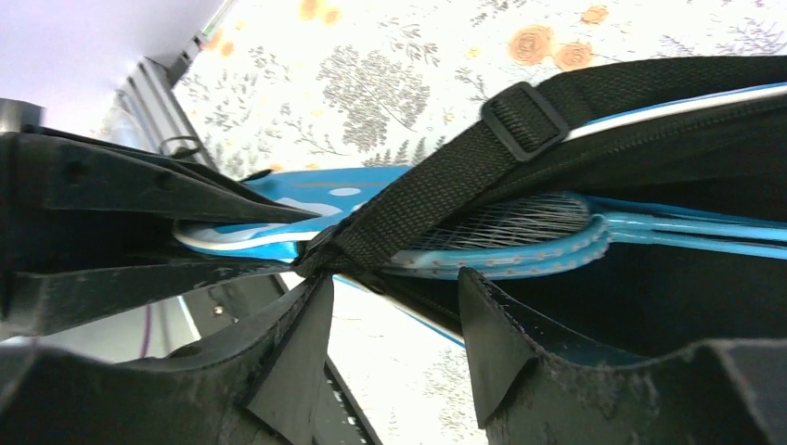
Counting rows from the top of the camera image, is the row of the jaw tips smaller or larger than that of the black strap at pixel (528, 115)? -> larger
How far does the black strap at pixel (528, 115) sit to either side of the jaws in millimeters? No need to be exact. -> 41 millimetres to the right
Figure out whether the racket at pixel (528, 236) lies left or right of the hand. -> right
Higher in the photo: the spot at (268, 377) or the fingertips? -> the fingertips
